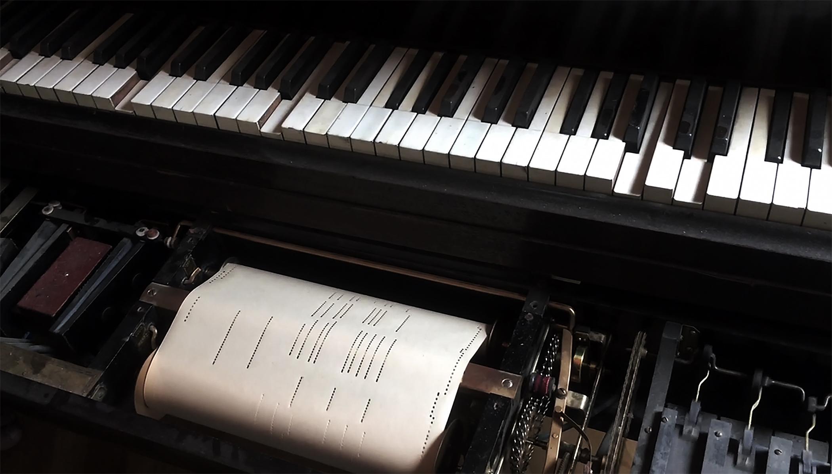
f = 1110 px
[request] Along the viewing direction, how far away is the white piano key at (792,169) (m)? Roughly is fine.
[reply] 0.88 meters
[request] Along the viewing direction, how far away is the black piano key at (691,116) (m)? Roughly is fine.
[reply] 0.92 meters
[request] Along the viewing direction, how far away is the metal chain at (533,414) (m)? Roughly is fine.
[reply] 0.96 meters
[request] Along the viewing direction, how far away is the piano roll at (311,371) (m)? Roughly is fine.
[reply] 0.93 meters
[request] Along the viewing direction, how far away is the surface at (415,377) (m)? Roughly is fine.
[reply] 0.91 meters
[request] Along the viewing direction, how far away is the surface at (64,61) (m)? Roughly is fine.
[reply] 1.09 meters
